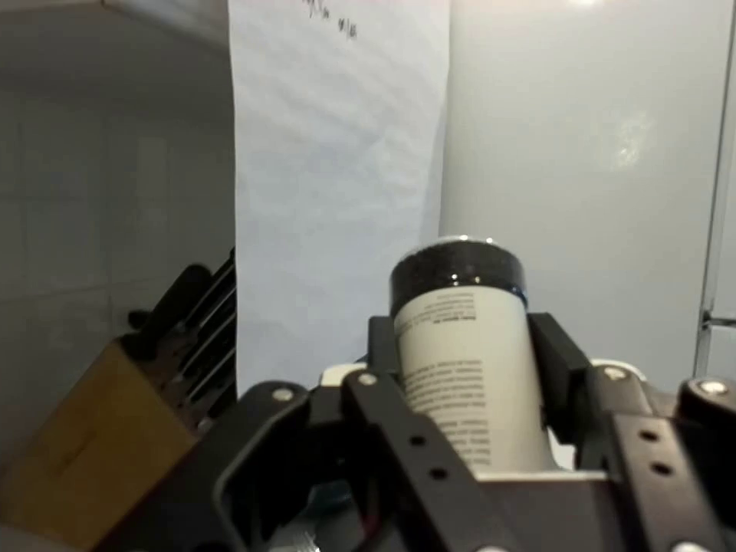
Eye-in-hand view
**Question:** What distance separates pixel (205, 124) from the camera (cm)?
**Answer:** 85.9 centimetres

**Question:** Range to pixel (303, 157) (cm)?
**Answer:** 47.2 centimetres

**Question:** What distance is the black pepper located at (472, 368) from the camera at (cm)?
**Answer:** 14.1 centimetres

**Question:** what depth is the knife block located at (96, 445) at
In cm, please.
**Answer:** 54.9 centimetres

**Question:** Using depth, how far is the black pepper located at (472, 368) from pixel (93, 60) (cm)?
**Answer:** 46.8 centimetres

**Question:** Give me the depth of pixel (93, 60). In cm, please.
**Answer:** 47.3 centimetres

